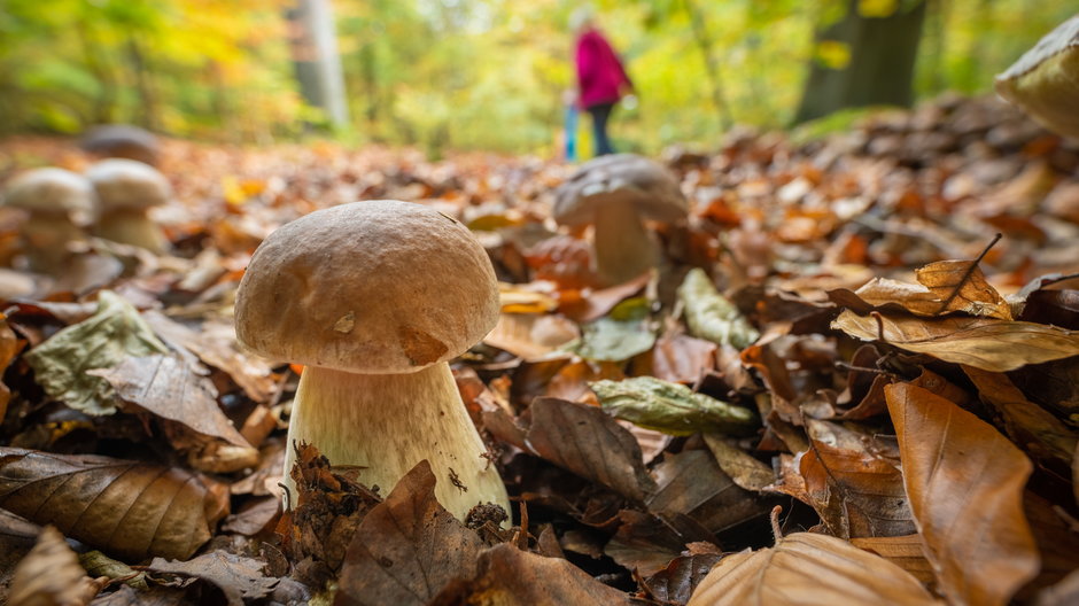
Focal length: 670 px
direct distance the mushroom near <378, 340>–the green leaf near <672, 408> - 13.0 centimetres
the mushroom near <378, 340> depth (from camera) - 21.2 centimetres
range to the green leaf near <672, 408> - 28.0 centimetres
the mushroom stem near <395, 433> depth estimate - 24.6 centimetres
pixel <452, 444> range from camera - 25.6 centimetres
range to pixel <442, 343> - 22.3 centimetres
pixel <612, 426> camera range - 26.7 centimetres
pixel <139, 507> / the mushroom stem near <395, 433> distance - 10.4 centimetres
